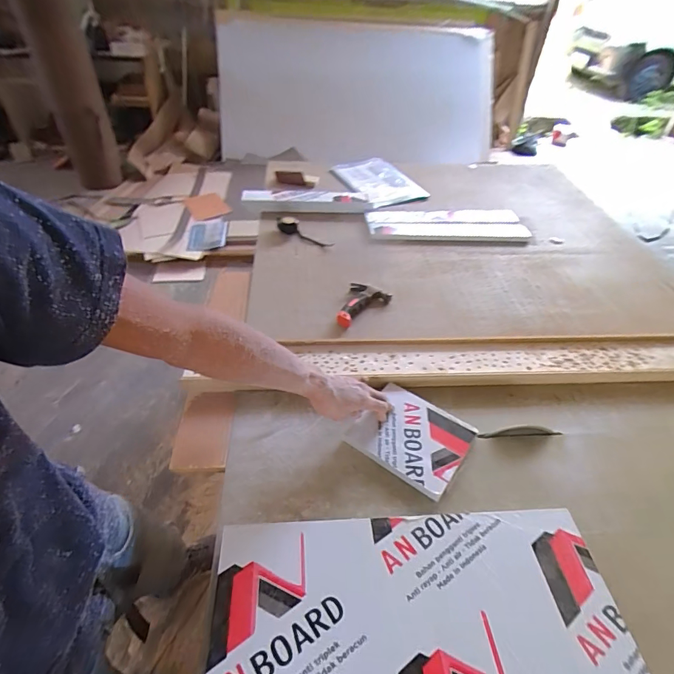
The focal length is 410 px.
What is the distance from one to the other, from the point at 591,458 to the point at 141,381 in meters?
1.580

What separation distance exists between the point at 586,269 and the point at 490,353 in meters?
0.515

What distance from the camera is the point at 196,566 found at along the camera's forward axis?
114.6cm

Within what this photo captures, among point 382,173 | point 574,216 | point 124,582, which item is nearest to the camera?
point 124,582

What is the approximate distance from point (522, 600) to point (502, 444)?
0.256m

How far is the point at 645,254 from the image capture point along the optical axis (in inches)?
44.17

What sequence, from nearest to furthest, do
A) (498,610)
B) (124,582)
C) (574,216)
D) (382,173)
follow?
1. (498,610)
2. (124,582)
3. (574,216)
4. (382,173)

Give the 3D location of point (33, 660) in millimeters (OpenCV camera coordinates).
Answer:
(-278, 296, 372)

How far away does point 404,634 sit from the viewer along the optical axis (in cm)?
47.9

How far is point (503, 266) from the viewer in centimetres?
112.3

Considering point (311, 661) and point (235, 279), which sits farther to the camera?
point (235, 279)

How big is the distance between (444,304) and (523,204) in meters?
0.620

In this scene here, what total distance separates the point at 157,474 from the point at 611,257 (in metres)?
1.618

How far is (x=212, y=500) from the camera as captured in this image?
1.382m

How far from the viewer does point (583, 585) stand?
525 mm

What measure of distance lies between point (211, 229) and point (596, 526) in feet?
7.859

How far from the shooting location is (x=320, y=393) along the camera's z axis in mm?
618

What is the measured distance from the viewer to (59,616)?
40.5 centimetres

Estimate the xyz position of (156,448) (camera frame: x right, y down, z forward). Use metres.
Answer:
(-0.673, 0.414, 1.517)

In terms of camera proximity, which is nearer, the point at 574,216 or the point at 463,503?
the point at 463,503

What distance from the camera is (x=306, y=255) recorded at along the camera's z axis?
3.744ft

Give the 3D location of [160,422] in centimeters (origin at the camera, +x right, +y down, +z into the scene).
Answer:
(-68.3, 33.2, 157.7)

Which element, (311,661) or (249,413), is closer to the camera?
(311,661)
